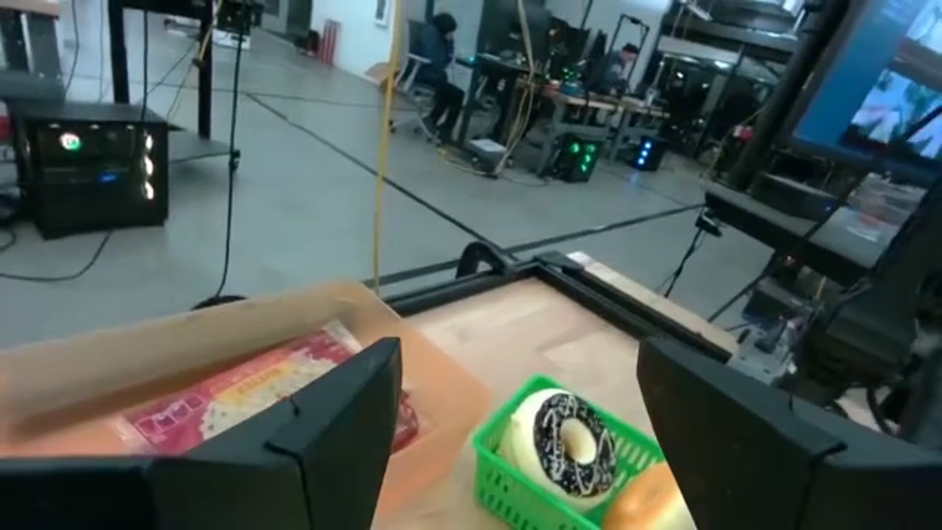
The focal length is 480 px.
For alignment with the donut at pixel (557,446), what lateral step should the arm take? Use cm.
Close to 4.3 centimetres to the right.
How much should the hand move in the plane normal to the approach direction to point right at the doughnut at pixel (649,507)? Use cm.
To center the doughnut at pixel (649,507) on the tool axis, the gripper moves 10.0 centimetres to the right and 18.7 centimetres down.
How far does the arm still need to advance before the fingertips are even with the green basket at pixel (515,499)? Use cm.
Approx. 14.7 centimetres.
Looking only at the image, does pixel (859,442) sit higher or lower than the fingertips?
Pixel (859,442) is lower in the image.
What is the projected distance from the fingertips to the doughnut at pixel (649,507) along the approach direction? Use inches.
5.3 inches more.
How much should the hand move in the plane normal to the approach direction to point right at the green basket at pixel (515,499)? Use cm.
Move 1.6 centimetres to the right and 19.4 centimetres down.
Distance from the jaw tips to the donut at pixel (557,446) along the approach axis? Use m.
That'd be 0.154 metres.
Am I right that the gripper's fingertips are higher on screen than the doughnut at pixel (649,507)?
Yes.
